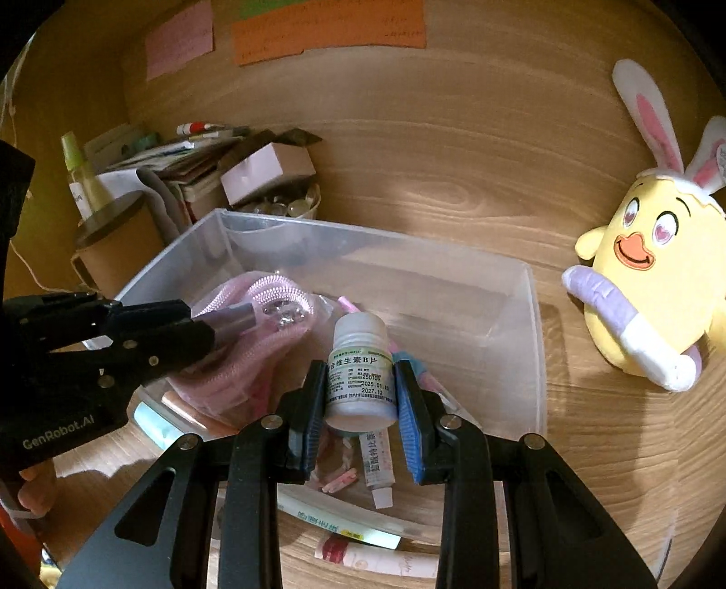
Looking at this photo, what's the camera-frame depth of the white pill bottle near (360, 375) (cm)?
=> 10.6 cm
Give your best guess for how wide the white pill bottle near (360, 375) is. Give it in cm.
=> 2.7 cm
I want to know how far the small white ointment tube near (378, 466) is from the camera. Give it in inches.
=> 5.2 in
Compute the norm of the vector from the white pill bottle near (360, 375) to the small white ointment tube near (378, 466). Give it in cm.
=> 6.7 cm
